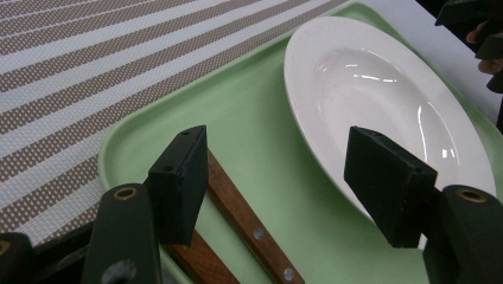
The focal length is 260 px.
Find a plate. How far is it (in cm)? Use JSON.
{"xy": [362, 84], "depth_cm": 25.5}
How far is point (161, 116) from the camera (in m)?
0.162
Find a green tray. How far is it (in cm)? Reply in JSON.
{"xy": [337, 250], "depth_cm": 17.2}
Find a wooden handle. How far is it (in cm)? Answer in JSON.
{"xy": [225, 195], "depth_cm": 14.7}
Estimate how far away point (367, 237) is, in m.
0.186
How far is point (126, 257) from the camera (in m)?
0.049
